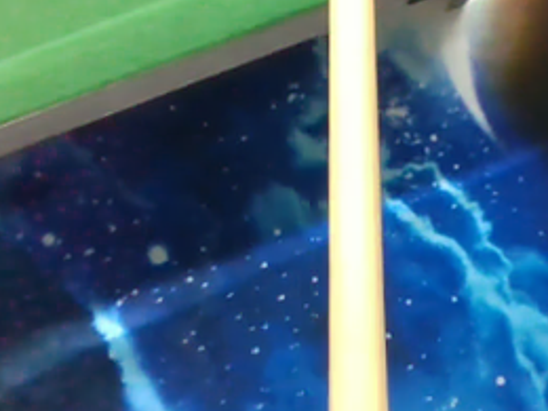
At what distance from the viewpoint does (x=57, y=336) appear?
387mm

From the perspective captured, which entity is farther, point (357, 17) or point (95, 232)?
point (95, 232)

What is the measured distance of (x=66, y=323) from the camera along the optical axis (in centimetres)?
38.7

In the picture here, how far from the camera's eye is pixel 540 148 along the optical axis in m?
0.39

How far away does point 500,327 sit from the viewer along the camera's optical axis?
39.6 centimetres

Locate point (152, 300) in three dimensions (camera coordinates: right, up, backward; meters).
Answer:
(-0.048, -0.038, -0.388)

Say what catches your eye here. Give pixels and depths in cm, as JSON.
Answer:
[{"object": "cue", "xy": [353, 140], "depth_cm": 18.8}]

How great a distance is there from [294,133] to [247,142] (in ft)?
0.06

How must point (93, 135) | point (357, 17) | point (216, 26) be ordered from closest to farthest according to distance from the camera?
point (357, 17) < point (216, 26) < point (93, 135)

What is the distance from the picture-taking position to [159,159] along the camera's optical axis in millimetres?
383

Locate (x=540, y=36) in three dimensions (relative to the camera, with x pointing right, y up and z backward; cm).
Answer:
(11.0, 7.0, -38.6)

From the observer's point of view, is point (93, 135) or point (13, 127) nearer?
point (13, 127)

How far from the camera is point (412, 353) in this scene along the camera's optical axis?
1.297ft

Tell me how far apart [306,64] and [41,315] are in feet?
0.47

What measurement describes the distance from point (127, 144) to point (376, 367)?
9.17 inches

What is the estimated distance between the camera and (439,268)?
39.3 cm

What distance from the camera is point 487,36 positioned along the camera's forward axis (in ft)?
1.26

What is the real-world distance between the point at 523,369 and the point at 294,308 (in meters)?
0.10
